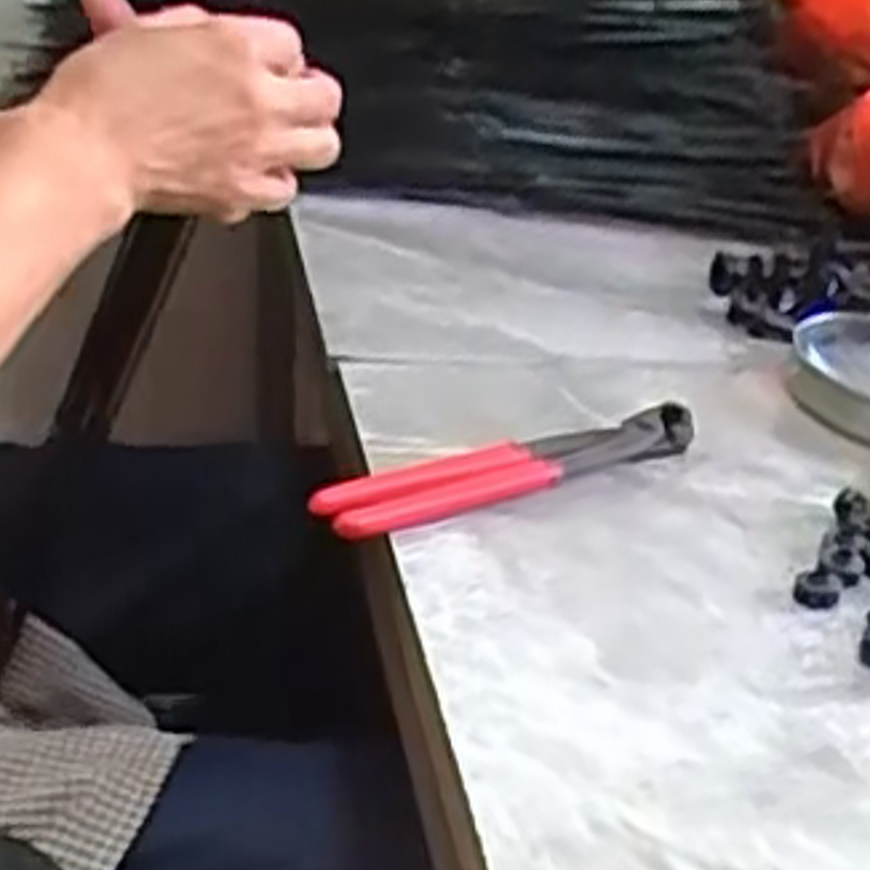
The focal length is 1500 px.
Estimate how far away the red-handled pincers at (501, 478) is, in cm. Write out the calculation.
Opposite edges: (311, 515), (693, 420)
Physical size ≈ 17.6 cm
Size in the image = √((693 − 311)² + (515 − 420)²) = 394 px
Distance = focal length × physical size / size in the image = 1500 × 17.6 / 394 = 67.0 cm
